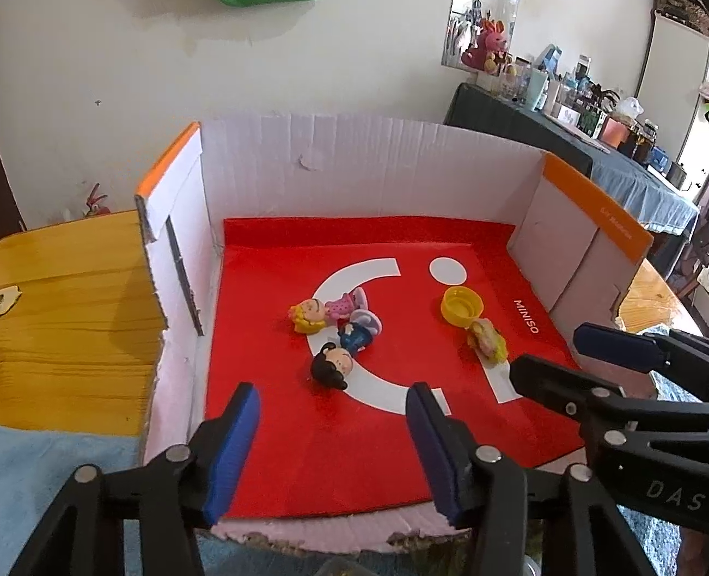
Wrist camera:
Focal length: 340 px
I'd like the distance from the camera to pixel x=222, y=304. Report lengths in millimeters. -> 213
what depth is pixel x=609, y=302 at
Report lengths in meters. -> 0.187
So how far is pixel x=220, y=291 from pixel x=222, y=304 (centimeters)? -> 1.2
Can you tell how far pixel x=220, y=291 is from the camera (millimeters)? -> 220
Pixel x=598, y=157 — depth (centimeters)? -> 66.6
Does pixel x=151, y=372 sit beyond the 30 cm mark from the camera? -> No.
